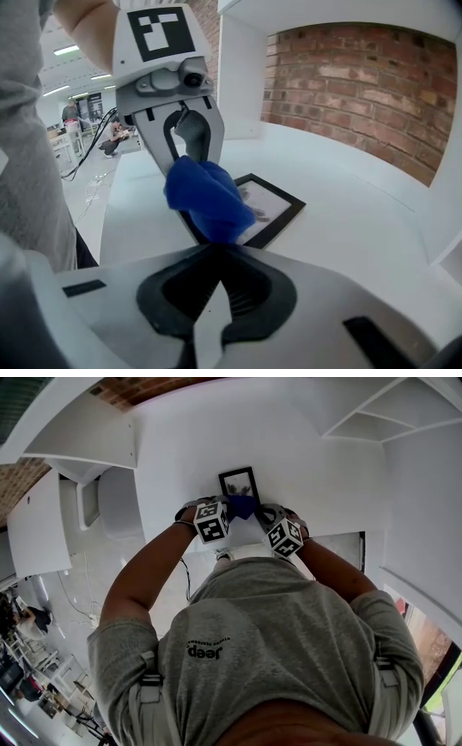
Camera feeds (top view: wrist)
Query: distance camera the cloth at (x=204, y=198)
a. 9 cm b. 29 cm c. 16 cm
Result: a
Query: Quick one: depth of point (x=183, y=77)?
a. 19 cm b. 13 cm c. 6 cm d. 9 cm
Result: d
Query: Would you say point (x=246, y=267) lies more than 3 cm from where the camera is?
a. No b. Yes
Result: b
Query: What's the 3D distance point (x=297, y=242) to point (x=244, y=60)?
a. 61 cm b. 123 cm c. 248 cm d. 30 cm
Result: a
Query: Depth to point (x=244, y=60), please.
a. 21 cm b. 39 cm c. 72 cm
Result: b
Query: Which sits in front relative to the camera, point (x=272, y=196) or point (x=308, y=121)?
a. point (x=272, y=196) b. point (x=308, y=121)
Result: a
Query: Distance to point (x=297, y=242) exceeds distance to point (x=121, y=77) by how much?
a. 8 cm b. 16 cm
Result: a
